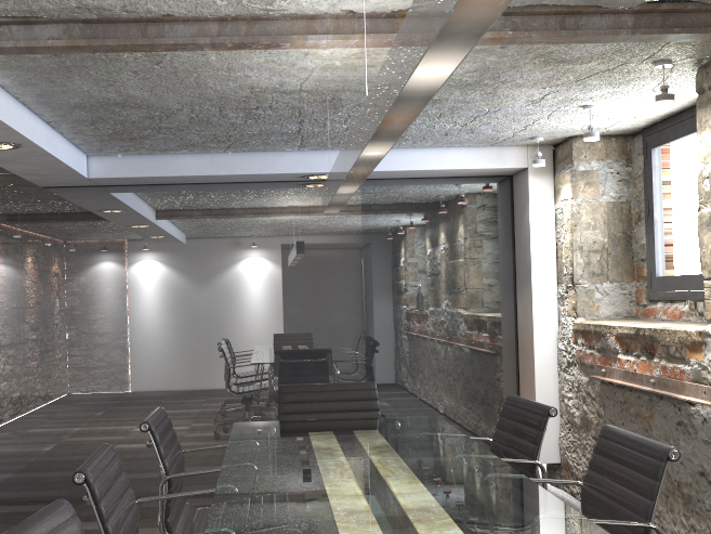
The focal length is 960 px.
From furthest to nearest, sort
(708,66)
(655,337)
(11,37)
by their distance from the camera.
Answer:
(655,337), (708,66), (11,37)

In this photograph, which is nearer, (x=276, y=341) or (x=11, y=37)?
(x=11, y=37)

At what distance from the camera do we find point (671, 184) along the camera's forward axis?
17.2 ft

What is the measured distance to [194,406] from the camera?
6.15 metres

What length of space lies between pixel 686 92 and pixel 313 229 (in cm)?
254

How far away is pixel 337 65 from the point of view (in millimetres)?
3754

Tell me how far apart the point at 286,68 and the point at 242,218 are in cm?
254

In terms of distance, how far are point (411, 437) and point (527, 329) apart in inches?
102

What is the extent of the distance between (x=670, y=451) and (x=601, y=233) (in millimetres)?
3276

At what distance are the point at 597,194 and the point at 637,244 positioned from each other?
0.37m

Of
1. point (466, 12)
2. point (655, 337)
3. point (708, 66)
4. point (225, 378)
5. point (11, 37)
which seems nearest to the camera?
point (466, 12)

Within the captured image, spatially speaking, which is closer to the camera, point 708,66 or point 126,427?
point 708,66

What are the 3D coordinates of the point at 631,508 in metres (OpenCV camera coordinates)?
(0.74, 0.65, 2.60)

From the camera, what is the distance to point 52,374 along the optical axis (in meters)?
6.07

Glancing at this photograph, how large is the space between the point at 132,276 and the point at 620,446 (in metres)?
4.03

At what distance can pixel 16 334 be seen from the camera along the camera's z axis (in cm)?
606

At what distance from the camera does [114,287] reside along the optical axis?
6.13 m

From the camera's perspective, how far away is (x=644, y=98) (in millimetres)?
4640

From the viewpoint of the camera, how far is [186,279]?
6173 millimetres

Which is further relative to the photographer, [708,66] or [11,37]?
[708,66]

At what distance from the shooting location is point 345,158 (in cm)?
301

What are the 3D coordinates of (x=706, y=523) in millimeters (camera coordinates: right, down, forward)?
(1440, 1056, 4012)

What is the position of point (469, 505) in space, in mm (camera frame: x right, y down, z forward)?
(289, 609, 2460)
